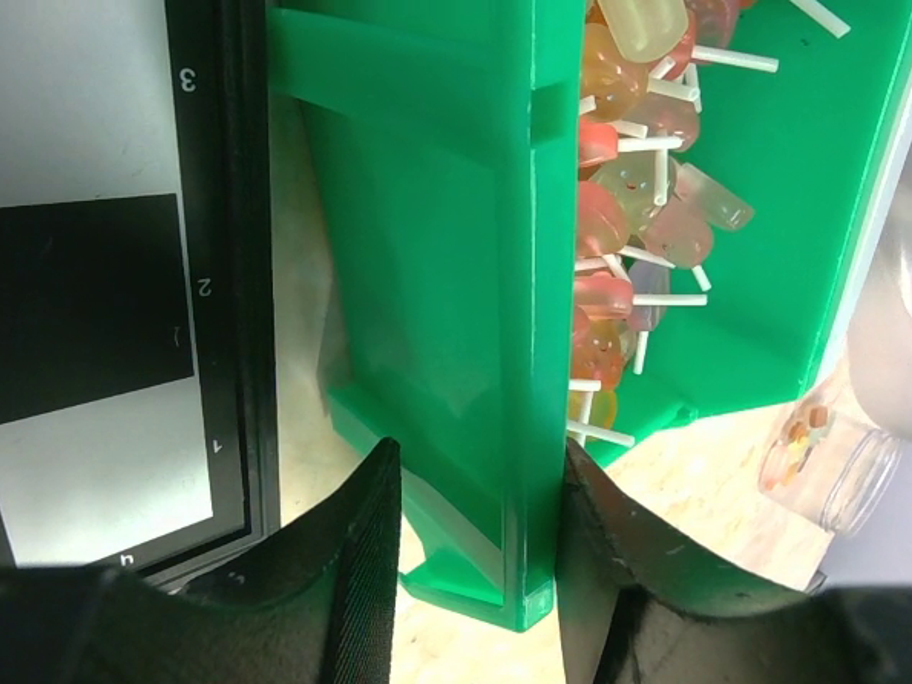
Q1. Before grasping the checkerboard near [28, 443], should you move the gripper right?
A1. Nope

